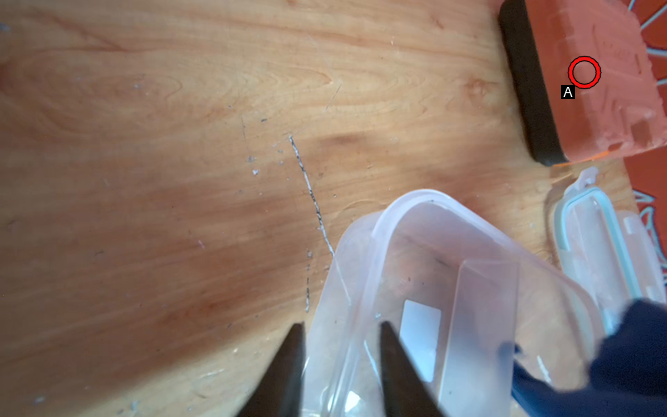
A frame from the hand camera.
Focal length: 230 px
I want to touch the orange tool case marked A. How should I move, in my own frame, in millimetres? 237 mm to the right, 91 mm up and 188 mm forward, relative to the hand.
